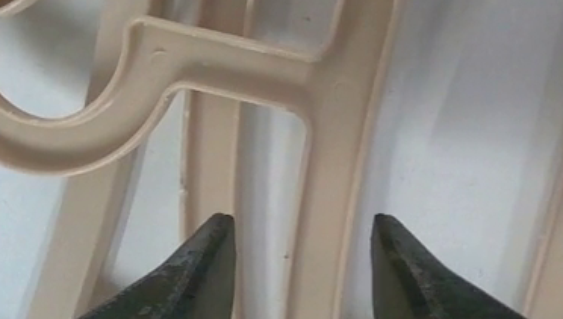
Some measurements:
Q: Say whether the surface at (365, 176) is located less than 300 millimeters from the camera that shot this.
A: Yes.
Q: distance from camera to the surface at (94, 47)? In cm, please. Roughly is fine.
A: The surface at (94, 47) sits about 20 centimeters away.
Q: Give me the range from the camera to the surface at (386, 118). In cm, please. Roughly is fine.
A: 17 centimeters or so.
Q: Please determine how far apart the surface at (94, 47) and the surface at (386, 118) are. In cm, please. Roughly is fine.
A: Estimated: 9 centimeters.
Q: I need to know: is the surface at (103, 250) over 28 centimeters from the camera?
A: No.
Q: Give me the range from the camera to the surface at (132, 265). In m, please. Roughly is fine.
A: It's roughly 0.20 meters from the lens.
